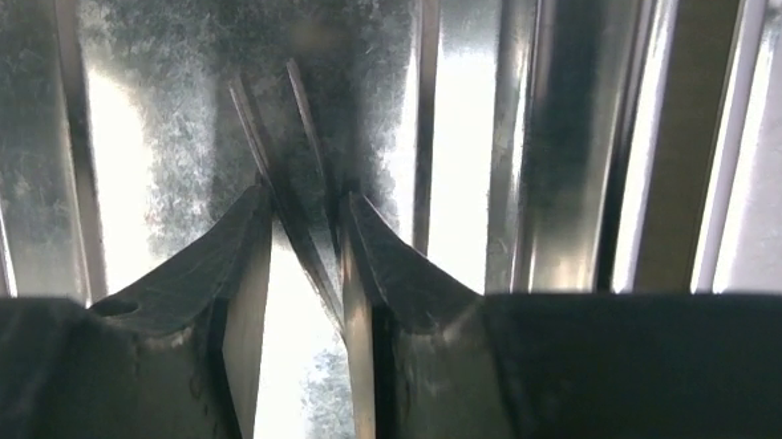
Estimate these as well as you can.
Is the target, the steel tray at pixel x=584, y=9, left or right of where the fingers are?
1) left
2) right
2)

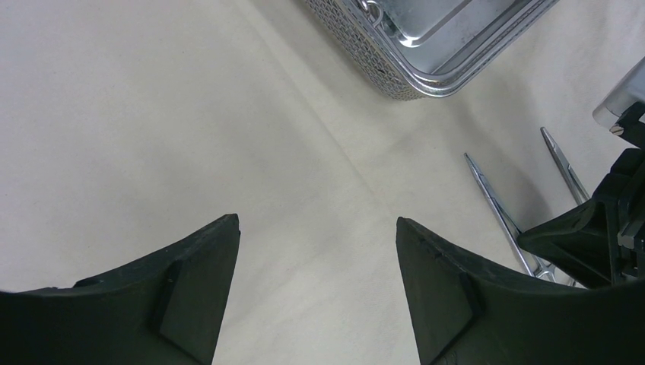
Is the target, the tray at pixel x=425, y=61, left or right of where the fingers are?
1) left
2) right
2)

